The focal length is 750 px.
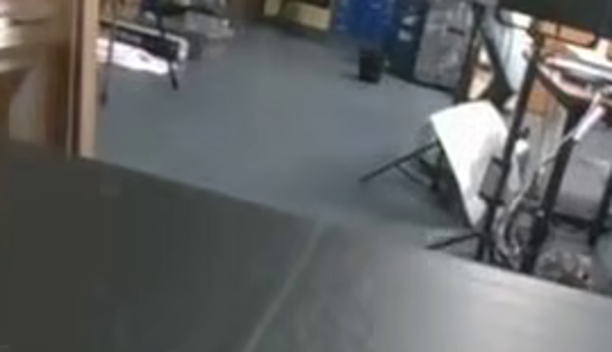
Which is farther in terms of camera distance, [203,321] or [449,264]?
[449,264]

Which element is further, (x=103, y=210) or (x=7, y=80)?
(x=7, y=80)

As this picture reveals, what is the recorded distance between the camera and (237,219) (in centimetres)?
60.5

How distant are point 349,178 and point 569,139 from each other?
1.56 metres

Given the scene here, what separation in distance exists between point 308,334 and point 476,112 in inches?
123.20

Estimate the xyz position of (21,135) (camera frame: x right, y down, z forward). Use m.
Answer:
(-0.466, -0.063, 1.304)

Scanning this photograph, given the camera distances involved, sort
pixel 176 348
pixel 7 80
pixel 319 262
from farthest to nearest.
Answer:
pixel 7 80 → pixel 319 262 → pixel 176 348

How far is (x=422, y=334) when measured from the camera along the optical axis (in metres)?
0.47

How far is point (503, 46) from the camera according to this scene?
12.368 ft

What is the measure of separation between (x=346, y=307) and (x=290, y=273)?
0.05 meters

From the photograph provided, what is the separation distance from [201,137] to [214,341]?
3.31 metres

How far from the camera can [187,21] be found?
5.93 m

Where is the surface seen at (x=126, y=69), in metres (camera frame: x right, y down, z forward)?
(-1.042, -0.611, 4.636)

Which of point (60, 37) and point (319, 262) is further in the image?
point (60, 37)

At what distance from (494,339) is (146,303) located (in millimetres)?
226

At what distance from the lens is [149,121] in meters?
3.76

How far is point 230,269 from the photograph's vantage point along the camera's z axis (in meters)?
0.52

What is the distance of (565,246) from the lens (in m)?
3.03

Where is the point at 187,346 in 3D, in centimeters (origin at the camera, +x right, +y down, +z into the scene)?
(-6.5, 9.5, 41.7)

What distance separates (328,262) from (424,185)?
10.419 feet

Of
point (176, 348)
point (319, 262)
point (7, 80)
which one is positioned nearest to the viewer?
point (176, 348)

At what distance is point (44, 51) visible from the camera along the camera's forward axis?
4.142 feet

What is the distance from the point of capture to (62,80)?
1234mm
